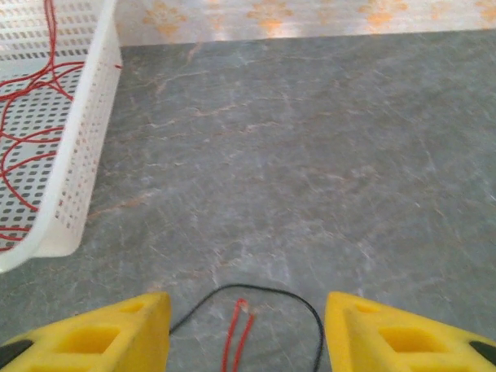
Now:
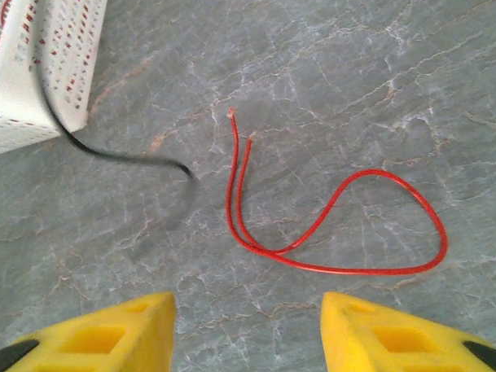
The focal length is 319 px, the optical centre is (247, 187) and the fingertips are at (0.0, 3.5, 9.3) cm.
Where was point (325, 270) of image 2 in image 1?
out of view
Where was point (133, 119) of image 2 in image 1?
[128, 256]
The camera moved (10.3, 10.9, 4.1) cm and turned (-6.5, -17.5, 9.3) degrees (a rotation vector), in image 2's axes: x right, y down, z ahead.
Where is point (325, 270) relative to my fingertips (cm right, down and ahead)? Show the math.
Match in image 1: out of view, so can't triangulate
Depth by eye ≈ 17.8 cm
Right of the camera = (x − centre x) × depth ÷ focal length = (325 − 247) × 17.8 ÷ 319 = 4.4 cm
Down from the camera = (y − centre y) × depth ÷ focal length = (270 − 187) × 17.8 ÷ 319 = 4.6 cm
Offset = (right, down, depth) − fingertips = (4.4, 4.6, 17.8) − (0.0, 3.5, 9.3) = (4.4, 1.1, 8.5) cm
Between the fingers? no
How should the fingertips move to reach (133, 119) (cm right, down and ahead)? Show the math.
Match in image 1: (128, 256)
Lens distortion: small
Without the rotation = (128, 256) rotated by (6.5, 17.5, -9.3) degrees = (240, 225)
Parallax in x = 240 − 133 = 107 px
Pixels from centre = 240 − 247 = -7 px
Depth = (focal length × move right − pixels from centre × move ahead) ÷ parallax = (319 × 10.3 − (-7) × 4.1) ÷ 107 = (3285.7 − (-28.7)) ÷ 107 = 3314.4 ÷ 107 = 31.0 cm
Right of the camera = (x − centre x) × depth ÷ focal length = (133 − 247) × 31.0 ÷ 319 = -11.1 cm
Down from the camera = (y − centre y) × depth ÷ focal length = (119 − 187) × 31.0 ÷ 319 = -6.6 cm
Offset = (right, down, depth) − fingertips = (-11.1, -6.6, 31.0) − (0.0, 3.5, 9.3) = (-11.1, -10.1, 21.7) cm
Between the fingers? no
